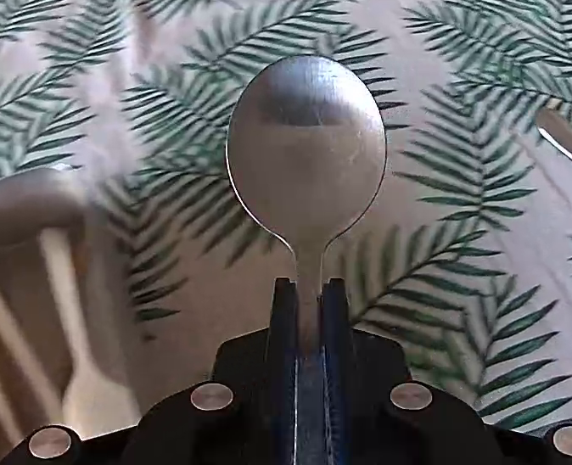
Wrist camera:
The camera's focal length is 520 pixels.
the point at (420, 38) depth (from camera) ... 34.1 cm.
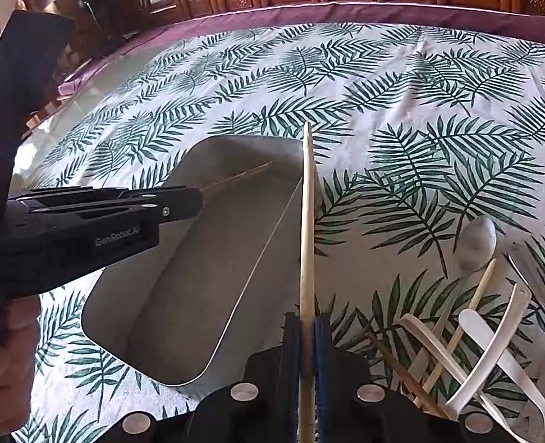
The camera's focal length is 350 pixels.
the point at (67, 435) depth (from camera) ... 21.3 cm.
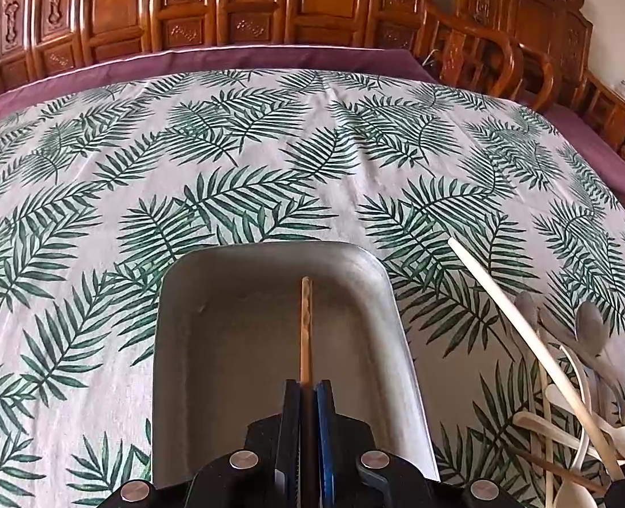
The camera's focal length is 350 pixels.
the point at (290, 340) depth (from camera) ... 21.3 cm.
